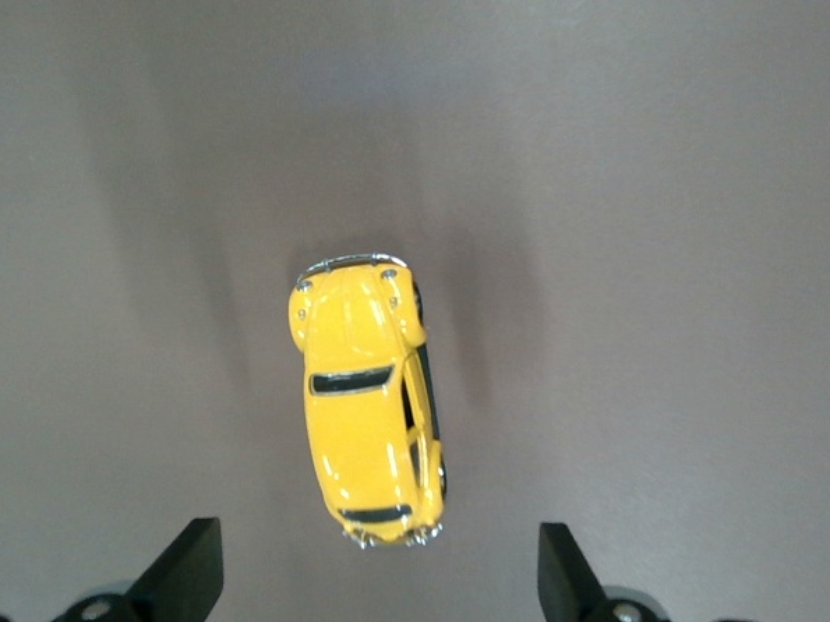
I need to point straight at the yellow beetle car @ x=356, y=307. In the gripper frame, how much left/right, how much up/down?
Left: 1.1 cm, up: 6.7 cm.
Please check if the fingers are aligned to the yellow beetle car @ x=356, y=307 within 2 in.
No.
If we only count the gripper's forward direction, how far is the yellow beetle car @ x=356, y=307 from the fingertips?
2.7 cm.
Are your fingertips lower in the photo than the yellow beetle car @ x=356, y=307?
Yes.
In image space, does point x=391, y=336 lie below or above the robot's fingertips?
Above.
